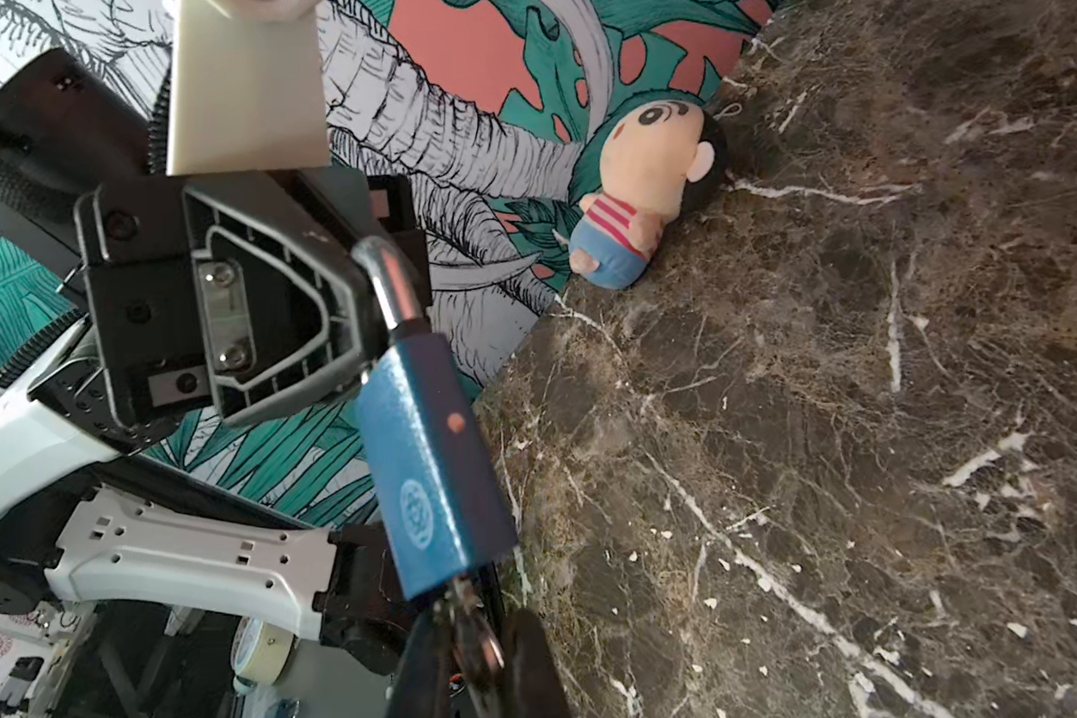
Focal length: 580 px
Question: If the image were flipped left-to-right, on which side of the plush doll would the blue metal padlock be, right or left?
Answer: right

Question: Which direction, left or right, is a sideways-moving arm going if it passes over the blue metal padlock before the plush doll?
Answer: right

